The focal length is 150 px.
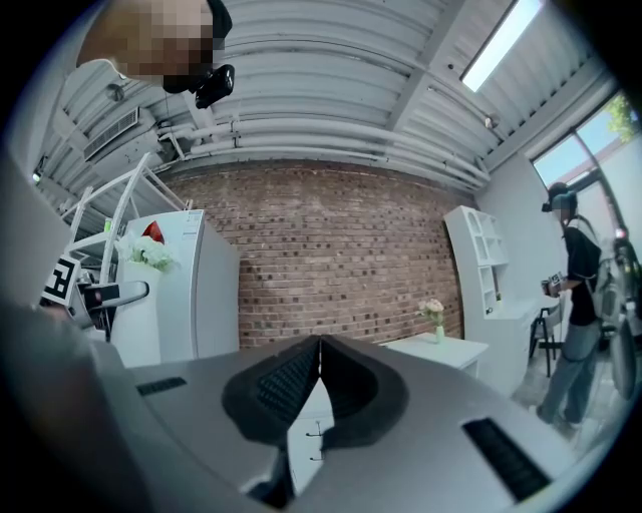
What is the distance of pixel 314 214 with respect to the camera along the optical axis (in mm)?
1290

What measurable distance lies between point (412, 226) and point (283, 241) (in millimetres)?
1298

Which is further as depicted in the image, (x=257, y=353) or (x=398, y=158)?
(x=398, y=158)

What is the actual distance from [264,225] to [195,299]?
0.837 m

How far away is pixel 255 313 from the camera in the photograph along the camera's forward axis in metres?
1.013

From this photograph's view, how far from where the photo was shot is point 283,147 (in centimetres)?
122.6

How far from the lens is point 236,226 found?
115.4 cm

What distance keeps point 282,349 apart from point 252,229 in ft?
4.098

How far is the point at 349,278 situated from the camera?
1.188 m

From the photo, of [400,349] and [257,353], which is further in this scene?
[400,349]

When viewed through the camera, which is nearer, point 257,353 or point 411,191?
point 257,353

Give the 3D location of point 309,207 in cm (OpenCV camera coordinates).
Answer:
(-11.3, -43.1, 130.0)

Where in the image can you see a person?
(577, 302)

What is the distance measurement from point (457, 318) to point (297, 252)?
178.1 cm

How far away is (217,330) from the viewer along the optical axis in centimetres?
61.6

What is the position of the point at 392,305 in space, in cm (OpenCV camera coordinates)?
(59.4, 41.1, 117.7)

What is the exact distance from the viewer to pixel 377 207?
1422mm

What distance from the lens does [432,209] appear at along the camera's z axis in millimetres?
1571
